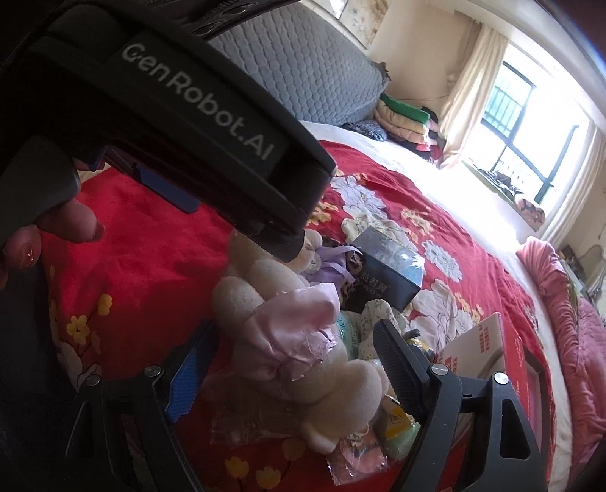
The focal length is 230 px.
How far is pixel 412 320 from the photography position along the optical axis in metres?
0.237

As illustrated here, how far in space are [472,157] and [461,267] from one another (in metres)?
3.133

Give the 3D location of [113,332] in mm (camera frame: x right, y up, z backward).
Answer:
(-134, -53, -123)

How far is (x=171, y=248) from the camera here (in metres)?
0.199

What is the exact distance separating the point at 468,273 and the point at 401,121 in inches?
63.80

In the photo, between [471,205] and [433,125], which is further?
[433,125]

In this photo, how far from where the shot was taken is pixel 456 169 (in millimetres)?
2088

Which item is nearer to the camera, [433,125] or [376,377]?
[376,377]

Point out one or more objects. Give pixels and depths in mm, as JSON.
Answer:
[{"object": "shiny satin bow", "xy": [291, 326], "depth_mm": 96}]

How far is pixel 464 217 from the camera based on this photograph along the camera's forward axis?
71.9cm

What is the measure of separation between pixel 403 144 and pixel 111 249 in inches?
75.10

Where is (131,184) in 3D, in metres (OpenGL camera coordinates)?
(-0.202, 0.090, -0.219)

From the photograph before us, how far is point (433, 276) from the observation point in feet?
1.025

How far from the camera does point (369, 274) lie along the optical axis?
0.195 metres

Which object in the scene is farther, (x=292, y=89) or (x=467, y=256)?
(x=292, y=89)

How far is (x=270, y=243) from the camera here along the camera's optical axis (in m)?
0.090

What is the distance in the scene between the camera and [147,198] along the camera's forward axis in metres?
0.219

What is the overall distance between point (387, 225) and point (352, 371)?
334mm
